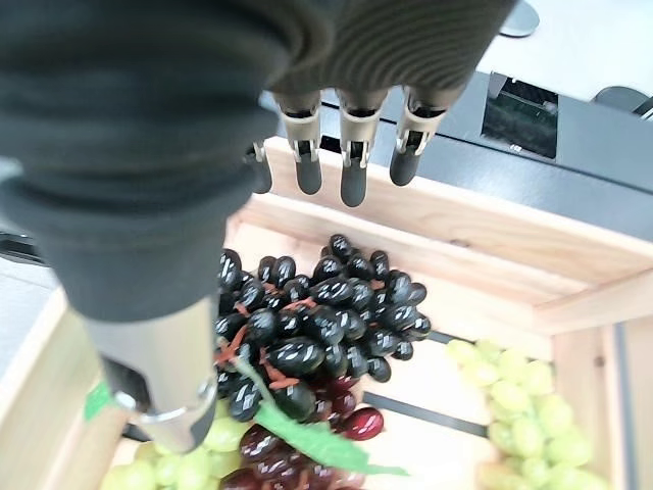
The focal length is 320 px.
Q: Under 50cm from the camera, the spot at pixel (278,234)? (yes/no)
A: yes
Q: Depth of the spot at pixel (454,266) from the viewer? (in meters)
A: ~0.303m
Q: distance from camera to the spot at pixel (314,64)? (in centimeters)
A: ~6.9cm
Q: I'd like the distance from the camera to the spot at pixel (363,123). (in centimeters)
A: ~14.0cm
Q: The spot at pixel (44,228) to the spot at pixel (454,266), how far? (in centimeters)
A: ~30.9cm
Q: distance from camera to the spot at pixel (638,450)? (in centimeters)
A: ~23.5cm
